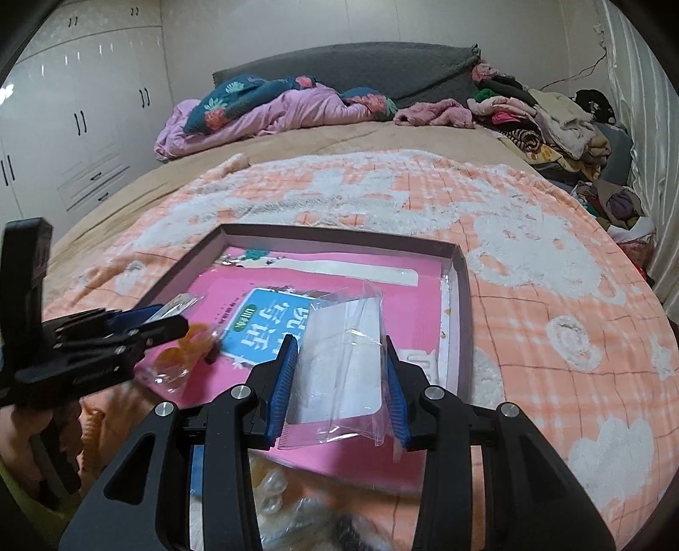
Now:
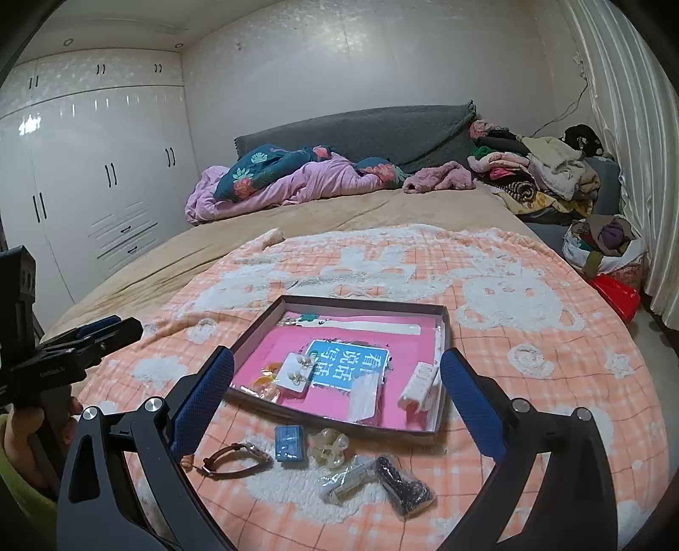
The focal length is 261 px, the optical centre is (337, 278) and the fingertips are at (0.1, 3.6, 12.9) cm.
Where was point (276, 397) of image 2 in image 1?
[183, 384]
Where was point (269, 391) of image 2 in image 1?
[176, 374]
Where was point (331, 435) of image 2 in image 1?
[256, 469]
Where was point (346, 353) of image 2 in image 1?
[298, 312]
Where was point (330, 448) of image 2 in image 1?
[256, 491]
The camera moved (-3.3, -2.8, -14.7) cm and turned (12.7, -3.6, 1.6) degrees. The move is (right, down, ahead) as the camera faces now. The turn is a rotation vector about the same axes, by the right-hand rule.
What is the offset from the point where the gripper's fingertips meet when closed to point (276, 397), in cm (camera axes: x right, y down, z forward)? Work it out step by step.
Same point in image 1: (183, 384)
Lens distortion: too large to triangulate
Depth ≈ 30.8 cm
Right of the camera ≈ -8.0 cm
Down from the camera ≈ 15.5 cm
Offset = (right, down, depth) − fingertips = (-8.0, 15.5, 30.8) − (0.1, 3.6, 12.9) = (-8.1, 11.9, 17.9) cm
Would closing now pinch that exact spot? no
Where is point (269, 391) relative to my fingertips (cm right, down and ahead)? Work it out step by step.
Same point in image 1: (176, 374)
Lens distortion: too large to triangulate
Depth ≈ 31.1 cm
Right of the camera ≈ -8.9 cm
Down from the camera ≈ 14.8 cm
Offset = (right, down, depth) − fingertips = (-8.9, 14.8, 31.1) − (0.1, 3.6, 12.9) = (-9.0, 11.2, 18.2) cm
Would closing now pinch that exact spot? no
